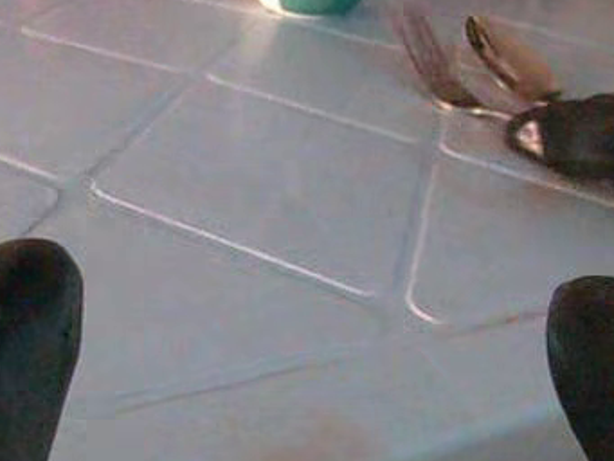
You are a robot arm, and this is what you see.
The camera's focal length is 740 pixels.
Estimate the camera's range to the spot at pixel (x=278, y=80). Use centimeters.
32.7

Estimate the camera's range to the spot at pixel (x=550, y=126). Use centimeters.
26.9

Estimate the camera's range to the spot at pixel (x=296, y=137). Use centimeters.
27.9

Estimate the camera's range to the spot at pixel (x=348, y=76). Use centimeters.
34.1

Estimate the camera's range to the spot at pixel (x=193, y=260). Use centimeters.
20.5

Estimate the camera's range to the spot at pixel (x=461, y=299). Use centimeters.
20.5

